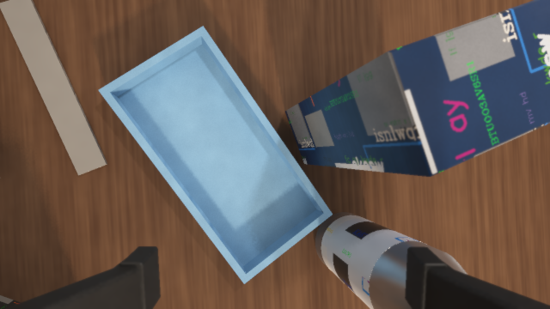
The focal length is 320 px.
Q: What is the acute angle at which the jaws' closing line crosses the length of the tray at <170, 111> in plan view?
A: Around 55 deg
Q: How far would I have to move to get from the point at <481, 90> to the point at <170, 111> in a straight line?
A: Around 20.0 centimetres
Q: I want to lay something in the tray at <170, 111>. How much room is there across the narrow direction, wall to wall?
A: Around 7.5 centimetres
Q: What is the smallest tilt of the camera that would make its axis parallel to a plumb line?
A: Around 11 deg
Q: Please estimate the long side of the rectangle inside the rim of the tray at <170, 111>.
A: Around 16.2 centimetres
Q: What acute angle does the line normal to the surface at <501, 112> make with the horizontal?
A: Around 90 deg
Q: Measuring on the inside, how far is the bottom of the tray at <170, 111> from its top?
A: Around 1.7 centimetres
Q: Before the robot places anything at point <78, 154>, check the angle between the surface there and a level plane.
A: Around 0 deg
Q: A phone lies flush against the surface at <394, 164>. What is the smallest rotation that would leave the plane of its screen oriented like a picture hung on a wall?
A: Around 0 deg
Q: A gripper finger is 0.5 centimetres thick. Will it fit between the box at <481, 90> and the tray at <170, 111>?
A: Yep
